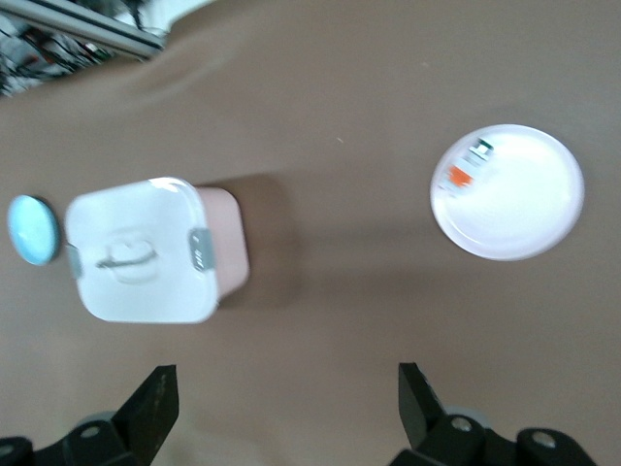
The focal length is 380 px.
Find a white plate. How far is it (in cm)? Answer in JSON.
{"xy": [520, 206], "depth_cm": 51.8}
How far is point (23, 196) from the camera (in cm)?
98.1
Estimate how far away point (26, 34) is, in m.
0.846
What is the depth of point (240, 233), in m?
0.703
